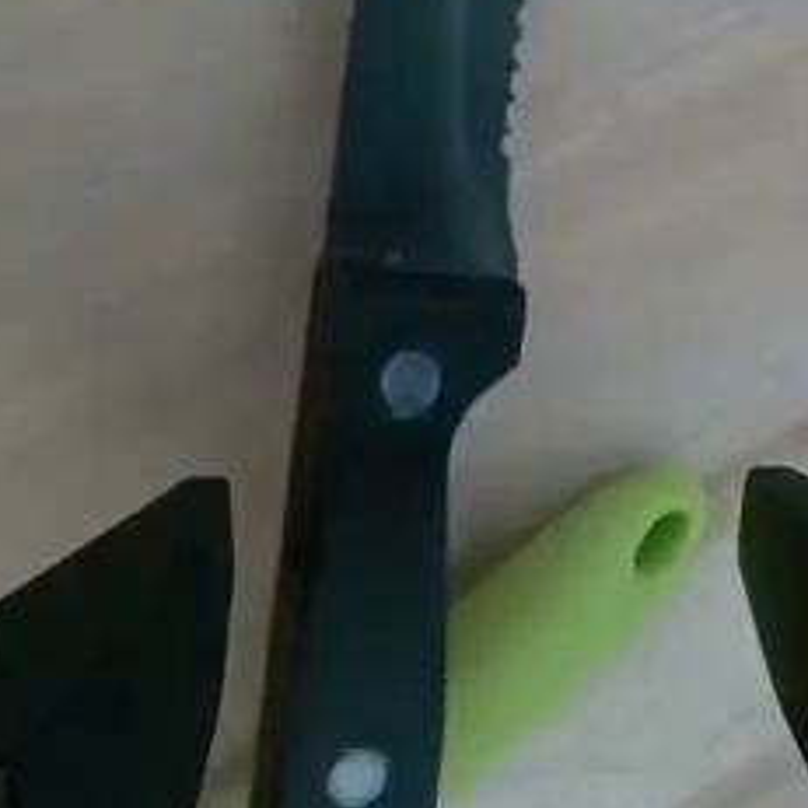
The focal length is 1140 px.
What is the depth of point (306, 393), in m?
0.113
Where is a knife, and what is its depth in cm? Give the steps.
Position in the image: (414, 295)
Opposite edges: (312, 289), (524, 316)
Size in pixels = √((524 − 312)² + (316 − 289)²) = 214 px
True size ≈ 2.0 cm
Depth = focal length × true size / size in pixels = 1140 × 2.0 / 214 = 10.7 cm
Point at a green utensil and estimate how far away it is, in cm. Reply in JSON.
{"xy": [554, 613], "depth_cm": 13.4}
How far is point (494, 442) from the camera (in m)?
0.136
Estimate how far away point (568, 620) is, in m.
0.134
